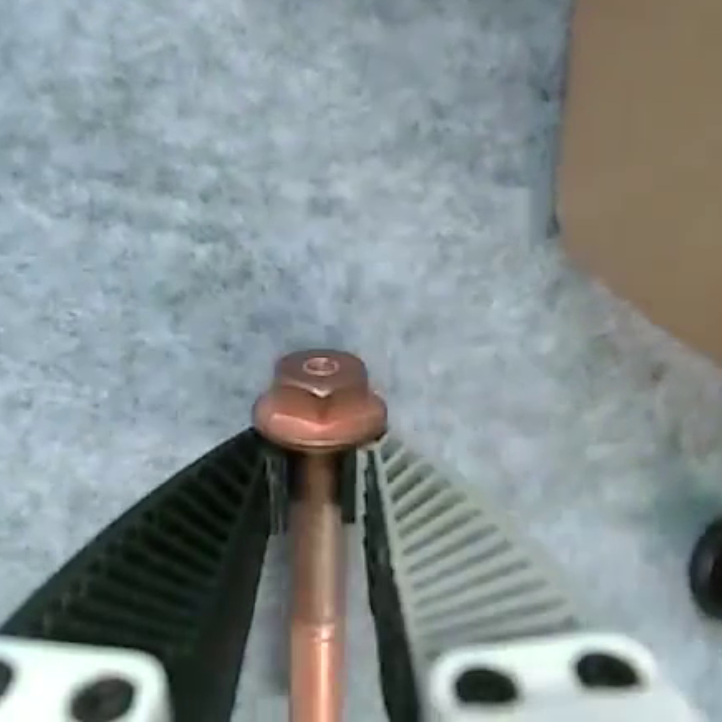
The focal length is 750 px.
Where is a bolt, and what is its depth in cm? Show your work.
Location: (317, 409)
Opposite edges: (320, 350), (320, 451)
Apparent size = 451 - 350 = 101 px
Actual size ~ 1.6 cm
Depth = focal length * actual size / apparent size = 750 * 1.6 / 101 = 11.9 cm
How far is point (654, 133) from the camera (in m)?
0.075
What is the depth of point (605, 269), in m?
0.088
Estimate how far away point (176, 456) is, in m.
0.129
